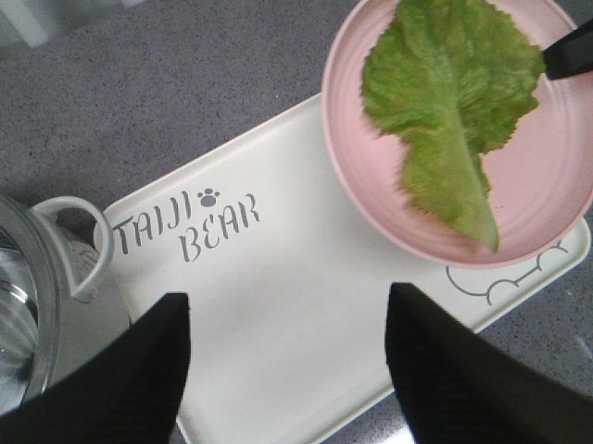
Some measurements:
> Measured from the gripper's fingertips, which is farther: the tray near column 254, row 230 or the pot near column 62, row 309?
the tray
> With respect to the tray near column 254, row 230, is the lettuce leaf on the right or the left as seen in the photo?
right
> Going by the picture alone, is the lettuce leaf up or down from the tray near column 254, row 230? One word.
up
